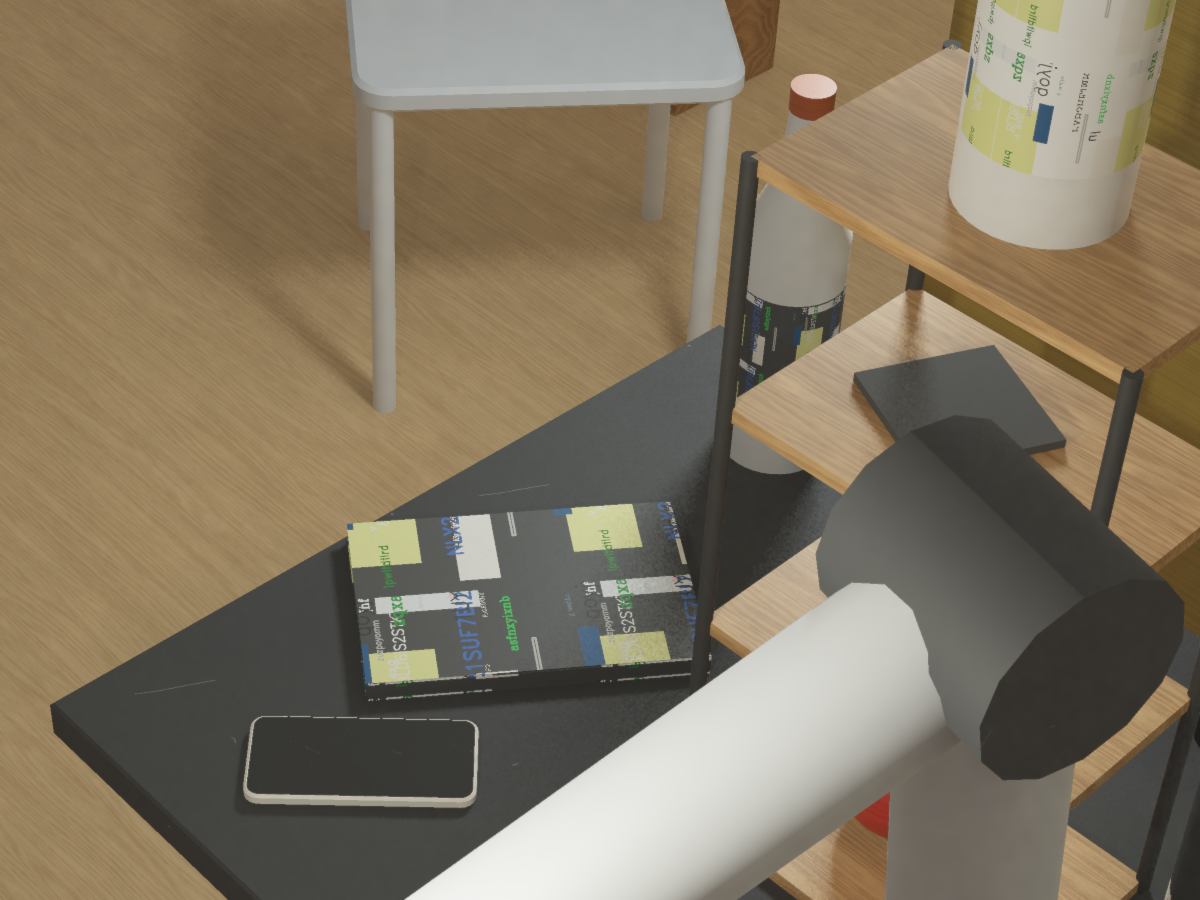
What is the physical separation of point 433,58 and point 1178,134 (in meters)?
1.153

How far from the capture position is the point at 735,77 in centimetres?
282.0

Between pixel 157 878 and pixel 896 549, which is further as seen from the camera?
pixel 157 878

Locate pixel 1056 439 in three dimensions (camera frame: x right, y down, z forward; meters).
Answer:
(0.240, -0.006, 1.331)

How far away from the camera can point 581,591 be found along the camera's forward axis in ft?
5.533

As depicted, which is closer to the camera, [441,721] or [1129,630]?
[1129,630]

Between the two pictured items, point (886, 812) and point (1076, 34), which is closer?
point (1076, 34)

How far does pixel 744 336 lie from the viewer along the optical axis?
5.735 ft

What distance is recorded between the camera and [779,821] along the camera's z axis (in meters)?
0.954

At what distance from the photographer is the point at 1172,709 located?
1413mm

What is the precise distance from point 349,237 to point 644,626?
1.754 meters

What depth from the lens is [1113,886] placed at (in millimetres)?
1520

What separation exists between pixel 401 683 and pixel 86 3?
93.42 inches

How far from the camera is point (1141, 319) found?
3.803 ft

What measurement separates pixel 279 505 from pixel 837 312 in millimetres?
1314

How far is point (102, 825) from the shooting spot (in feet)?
8.360

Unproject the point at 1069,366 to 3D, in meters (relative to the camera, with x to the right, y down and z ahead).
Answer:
(0.380, -0.068, 2.047)
